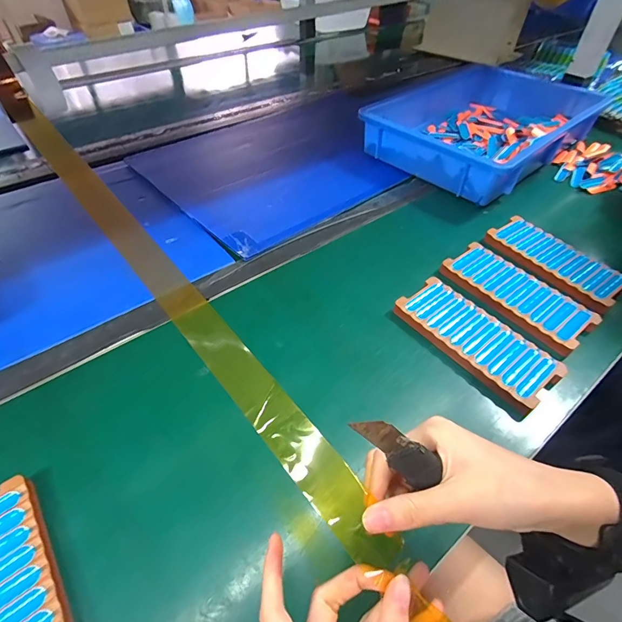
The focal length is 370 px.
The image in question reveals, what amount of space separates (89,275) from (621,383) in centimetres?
80.1

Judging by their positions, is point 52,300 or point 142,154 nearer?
point 52,300

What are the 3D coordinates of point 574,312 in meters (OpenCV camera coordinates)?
(0.320, 0.002, 0.448)

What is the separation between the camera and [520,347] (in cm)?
39.9

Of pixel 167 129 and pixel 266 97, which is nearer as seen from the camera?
pixel 167 129

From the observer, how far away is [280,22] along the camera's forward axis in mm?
1312

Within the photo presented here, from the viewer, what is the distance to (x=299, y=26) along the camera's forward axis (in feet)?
4.287

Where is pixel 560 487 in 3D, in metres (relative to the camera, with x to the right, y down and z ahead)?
(0.136, 0.096, 0.201)

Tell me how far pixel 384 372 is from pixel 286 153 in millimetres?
462

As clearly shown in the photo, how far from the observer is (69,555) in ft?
0.924

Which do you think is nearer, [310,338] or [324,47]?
[310,338]

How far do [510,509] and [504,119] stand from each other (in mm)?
903

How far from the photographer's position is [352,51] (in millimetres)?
1647

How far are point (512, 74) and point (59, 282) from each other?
1.049 metres

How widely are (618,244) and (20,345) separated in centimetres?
82.2

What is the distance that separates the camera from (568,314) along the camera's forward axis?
45.2 cm

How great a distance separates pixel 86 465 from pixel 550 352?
48.5 cm

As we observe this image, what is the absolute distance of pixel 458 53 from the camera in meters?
1.287

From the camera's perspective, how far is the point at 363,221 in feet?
1.883

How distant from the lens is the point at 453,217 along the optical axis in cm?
57.6

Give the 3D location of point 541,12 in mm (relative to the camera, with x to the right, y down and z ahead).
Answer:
(960, -1243, 1539)

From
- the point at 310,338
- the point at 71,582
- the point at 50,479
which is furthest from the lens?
the point at 310,338

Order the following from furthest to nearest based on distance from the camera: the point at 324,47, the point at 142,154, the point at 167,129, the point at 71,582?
1. the point at 324,47
2. the point at 167,129
3. the point at 142,154
4. the point at 71,582
